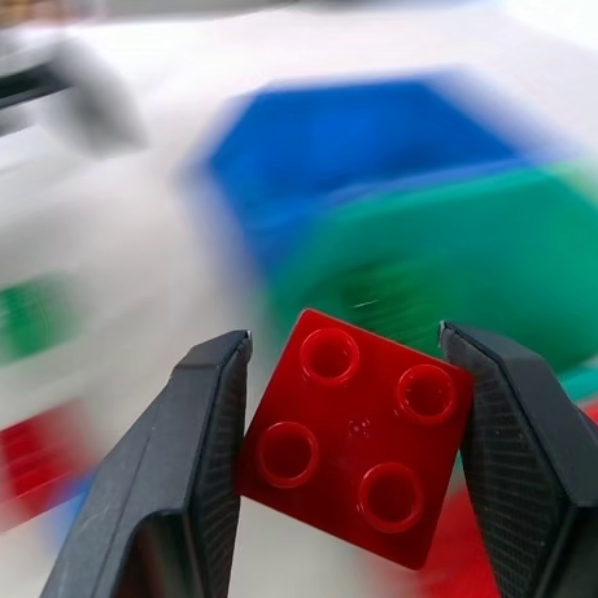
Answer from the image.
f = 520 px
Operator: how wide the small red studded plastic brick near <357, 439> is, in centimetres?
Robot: About 3 cm
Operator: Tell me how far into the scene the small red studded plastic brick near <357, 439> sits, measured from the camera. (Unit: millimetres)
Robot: About 81 mm
